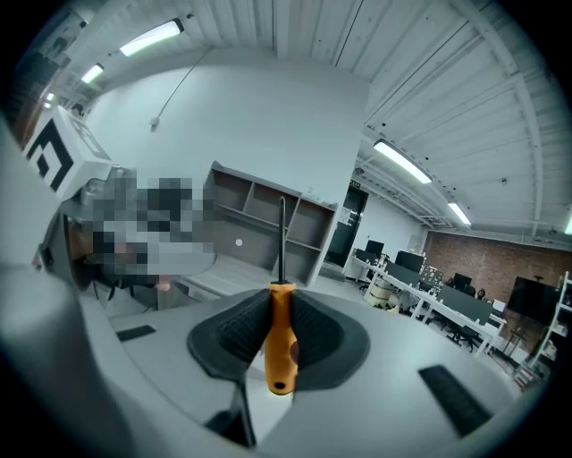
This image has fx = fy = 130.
<question>Say whether the screwdriver at x=279, y=338 is located less than 4 cm from the camera that shot this.</question>
<answer>no</answer>
<question>Estimate how far the screwdriver at x=279, y=338 lies from pixel x=359, y=175 in the physical scene. Measure in centimetres.</question>
<answer>396.7 cm</answer>
<question>How much is the distance from pixel x=272, y=111 to pixel x=323, y=183? Measure in centimetres.</question>
<answer>72.7 cm</answer>
<question>What depth would a depth sensor at the camera report for pixel x=359, y=175? Measure in centimetres.</question>
<answer>320.4 cm</answer>
<question>Checking: how far is pixel x=291, y=217 from my camera right now? Measure in centimetres.</question>
<answer>87.3 cm</answer>
<question>What distance separates pixel x=394, y=303 from pixel x=181, y=156? Measure in centimetres.</question>
<answer>447.7 cm</answer>
